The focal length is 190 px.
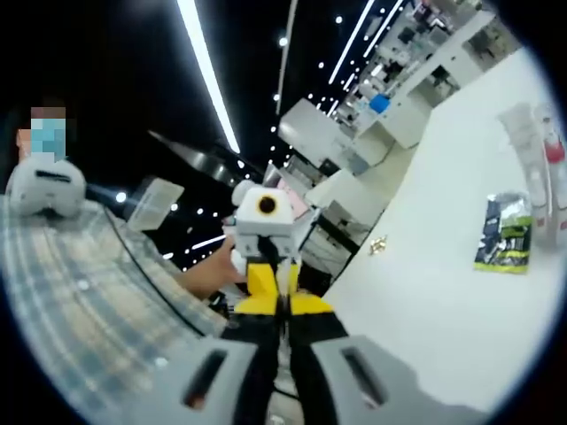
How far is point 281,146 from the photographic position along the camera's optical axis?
17.689 ft

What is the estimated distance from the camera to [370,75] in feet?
12.962

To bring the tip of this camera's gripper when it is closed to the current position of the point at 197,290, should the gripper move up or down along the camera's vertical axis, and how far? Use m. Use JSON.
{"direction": "down", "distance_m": 0.115}

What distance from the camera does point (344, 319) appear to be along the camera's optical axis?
1.270 feet

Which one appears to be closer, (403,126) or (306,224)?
(306,224)

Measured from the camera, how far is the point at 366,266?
0.480 metres

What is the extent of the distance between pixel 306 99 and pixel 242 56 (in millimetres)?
2996

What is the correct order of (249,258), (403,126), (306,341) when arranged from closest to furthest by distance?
1. (306,341)
2. (249,258)
3. (403,126)

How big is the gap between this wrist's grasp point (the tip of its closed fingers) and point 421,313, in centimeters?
26.8

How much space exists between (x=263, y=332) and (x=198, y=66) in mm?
2128

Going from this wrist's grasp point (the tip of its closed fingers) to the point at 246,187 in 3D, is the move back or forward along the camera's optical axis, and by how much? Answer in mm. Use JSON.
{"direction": "forward", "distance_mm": 128}

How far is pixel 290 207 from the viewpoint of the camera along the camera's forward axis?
0.799ft

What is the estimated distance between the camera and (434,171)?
0.432 m

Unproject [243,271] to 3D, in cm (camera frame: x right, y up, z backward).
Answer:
(-4.2, -6.2, -17.9)

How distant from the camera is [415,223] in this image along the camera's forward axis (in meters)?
0.400

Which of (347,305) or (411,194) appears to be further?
(411,194)

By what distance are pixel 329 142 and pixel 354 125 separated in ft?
3.867

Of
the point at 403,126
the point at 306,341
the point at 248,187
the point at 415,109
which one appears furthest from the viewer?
the point at 403,126

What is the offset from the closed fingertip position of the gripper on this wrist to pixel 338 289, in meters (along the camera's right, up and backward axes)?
(0.157, -0.185, -0.390)

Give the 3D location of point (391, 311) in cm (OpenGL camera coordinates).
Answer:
(21.2, -19.9, -28.3)

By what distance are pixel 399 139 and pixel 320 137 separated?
7.477ft

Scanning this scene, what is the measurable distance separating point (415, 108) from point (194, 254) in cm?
598.0

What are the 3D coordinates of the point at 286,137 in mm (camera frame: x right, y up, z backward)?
(71, 2007, -4795)

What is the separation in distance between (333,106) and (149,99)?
522.5cm

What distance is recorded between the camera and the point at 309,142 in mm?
4391

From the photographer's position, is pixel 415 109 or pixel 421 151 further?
pixel 415 109

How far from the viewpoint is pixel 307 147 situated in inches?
180.23
